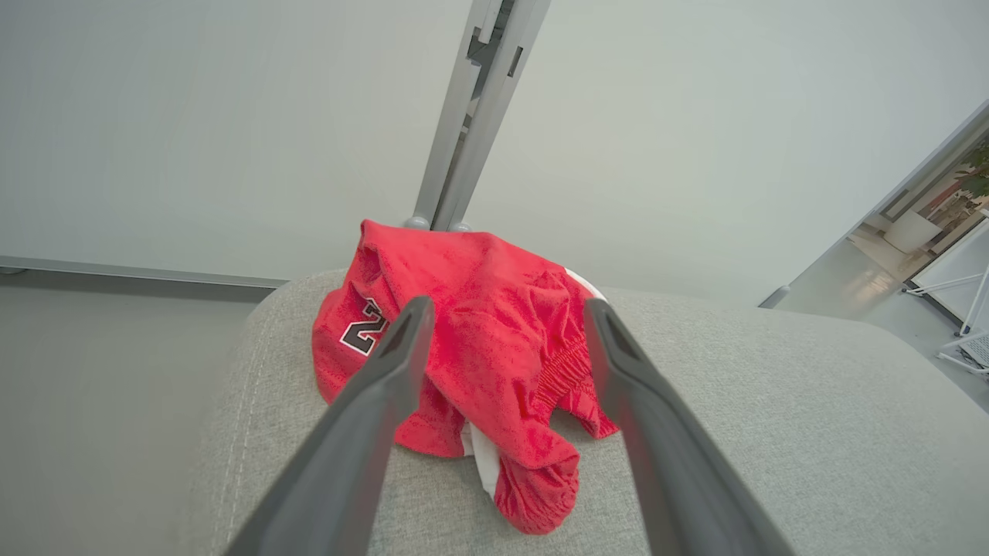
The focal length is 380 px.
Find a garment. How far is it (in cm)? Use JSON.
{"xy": [510, 361], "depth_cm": 17.1}
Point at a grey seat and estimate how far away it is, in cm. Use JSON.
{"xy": [850, 433], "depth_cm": 34.0}
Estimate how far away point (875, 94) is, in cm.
63.2
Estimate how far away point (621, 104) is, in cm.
54.0
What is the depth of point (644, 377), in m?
0.08
